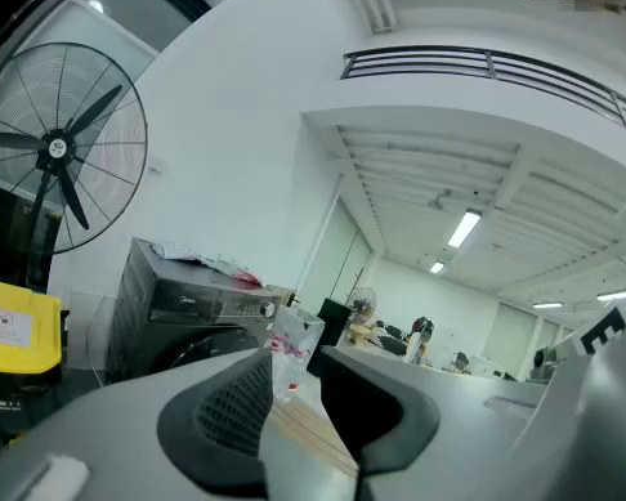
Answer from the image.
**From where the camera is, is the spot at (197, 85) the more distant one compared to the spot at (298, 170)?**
No.

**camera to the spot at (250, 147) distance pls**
1300 millimetres.

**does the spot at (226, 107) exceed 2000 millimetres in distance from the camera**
No.

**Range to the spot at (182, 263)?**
650 millimetres.

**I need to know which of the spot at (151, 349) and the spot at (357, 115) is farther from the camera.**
The spot at (357, 115).

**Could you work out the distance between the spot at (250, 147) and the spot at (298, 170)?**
626 millimetres.

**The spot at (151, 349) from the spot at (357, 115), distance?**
1964 millimetres.

